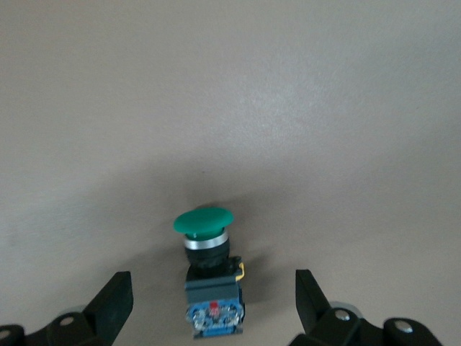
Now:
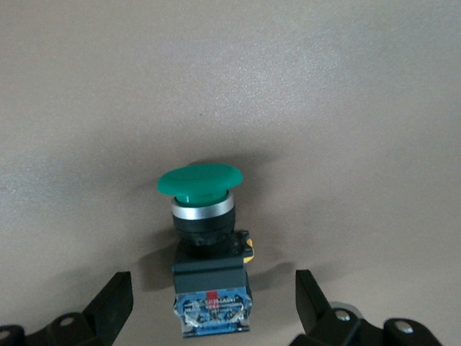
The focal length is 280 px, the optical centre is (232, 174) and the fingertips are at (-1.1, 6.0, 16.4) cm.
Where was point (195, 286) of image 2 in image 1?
[201, 298]
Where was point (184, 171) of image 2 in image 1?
[192, 214]
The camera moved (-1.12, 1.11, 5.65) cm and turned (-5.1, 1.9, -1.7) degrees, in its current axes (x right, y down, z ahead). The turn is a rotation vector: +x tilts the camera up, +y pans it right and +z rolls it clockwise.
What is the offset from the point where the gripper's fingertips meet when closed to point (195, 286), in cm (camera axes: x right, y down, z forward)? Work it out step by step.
In image 1: (201, 298)
Lens distortion: small
Without the rotation = (201, 298) rotated by (5.1, -1.9, 1.7) degrees = (190, 269)
Shift in y = 269 - 286 = -17 px
Pixels from centre = 269 - 174 = 95 px
Depth = (focal length × move down - pixels from centre × move ahead) / shift = (280 × 1.11 - 95 × 5.65) / (-17) = (310.8 - 536.75) / (-17) = -225.95 / (-17) = 13.3 cm
Right of the camera = (x - centre x) × depth / focal length = (195 - 232) × 13.3 / 280 = -1.8 cm
Down from the camera = (y - centre y) × depth / focal length = (286 - 174) × 13.3 / 280 = 5.3 cm
From the fingertips = (right, down, depth) - fingertips = (-1.8, 5.3, 13.3) - (-1.1, 6.0, 16.4) = (-0.7, -0.7, -3.1) cm
Between the fingers? maybe
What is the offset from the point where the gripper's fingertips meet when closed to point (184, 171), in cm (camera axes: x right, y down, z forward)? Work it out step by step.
In image 1: (192, 214)
Lens distortion: small
Without the rotation = (192, 214) rotated by (5.1, -1.9, 1.7) degrees = (182, 188)
Shift in y = 188 - 171 = 17 px
Pixels from centre = 188 - 174 = 14 px
Depth = (focal length × move down - pixels from centre × move ahead) / shift = (280 × 1.11 - 14 × 5.65) / 17 = (310.8 - 79.1) / 17 = 231.7 / 17 = 13.6 cm
Right of the camera = (x - centre x) × depth / focal length = (184 - 232) × 13.6 / 280 = -2.3 cm
Down from the camera = (y - centre y) × depth / focal length = (171 - 174) × 13.6 / 280 = -0.1 cm
From the fingertips = (right, down, depth) - fingertips = (-2.3, -0.1, 13.6) - (-1.1, 6.0, 16.4) = (-1.2, -6.1, -2.8) cm
Between the fingers? no
